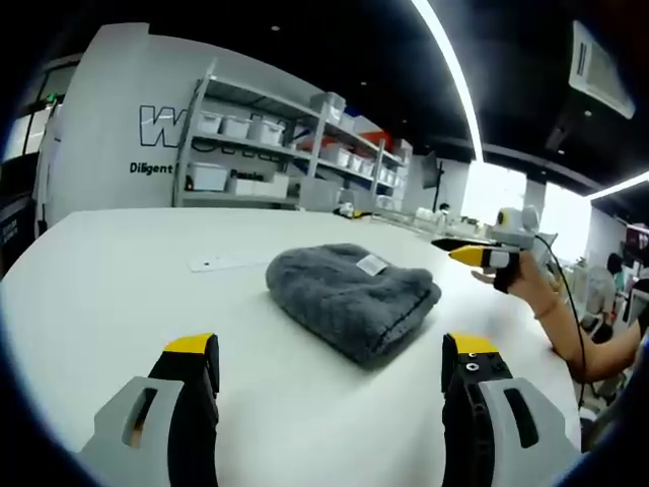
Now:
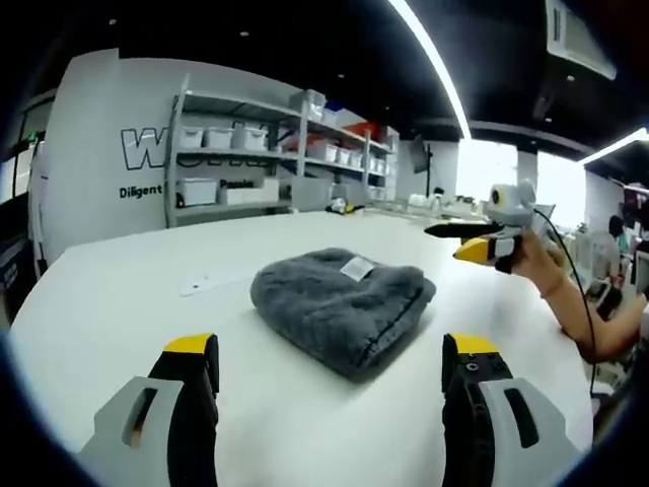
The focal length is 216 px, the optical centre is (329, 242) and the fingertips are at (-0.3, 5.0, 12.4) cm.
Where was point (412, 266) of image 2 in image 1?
[423, 269]
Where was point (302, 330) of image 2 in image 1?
[320, 313]
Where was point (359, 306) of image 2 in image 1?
[375, 297]
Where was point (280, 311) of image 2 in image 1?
[297, 295]
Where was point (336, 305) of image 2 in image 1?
[353, 293]
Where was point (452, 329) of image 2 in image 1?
[452, 331]
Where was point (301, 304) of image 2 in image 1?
[319, 290]
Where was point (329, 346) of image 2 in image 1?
[346, 329]
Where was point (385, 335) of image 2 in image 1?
[398, 326]
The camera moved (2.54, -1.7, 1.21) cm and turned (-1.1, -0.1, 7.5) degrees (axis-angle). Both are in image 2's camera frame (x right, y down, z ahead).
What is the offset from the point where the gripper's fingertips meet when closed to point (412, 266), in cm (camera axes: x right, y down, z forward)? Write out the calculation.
In image 1: (423, 269)
Lens distortion: too large to triangulate
Depth by eye ≈ 26.1 cm
Right of the camera ≈ 10.7 cm
Down from the camera ≈ 3.1 cm
From the fingertips = (right, down, depth) − fingertips = (10.7, 3.1, 26.1) − (-0.3, 5.0, 12.4) = (11.0, -1.9, 13.7) cm
Would closing now pinch that exact spot? no
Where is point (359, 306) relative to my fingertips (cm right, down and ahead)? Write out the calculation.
In image 1: (375, 297)
Lens distortion: small
Without the rotation = (375, 297) rotated by (1.1, 0.1, -7.5) degrees = (382, 286)
Parallax in x = 382 − 359 = 23 px
Pixels from centre = 382 − 329 = 53 px
Depth = (focal length × move right − pixels from centre × move ahead) ÷ parallax = (216 × 2.54 − 53 × 1.21) ÷ 23 = (548.64 − 64.13) ÷ 23 = 484.51 ÷ 23 = 21.1 cm
Right of the camera ≈ 3.1 cm
Down from the camera ≈ 6.6 cm
From the fingertips = (right, down, depth) − fingertips = (3.1, 6.6, 21.1) − (-0.3, 5.0, 12.4) = (3.4, 1.6, 8.7) cm
Would closing now pinch that exact spot? no
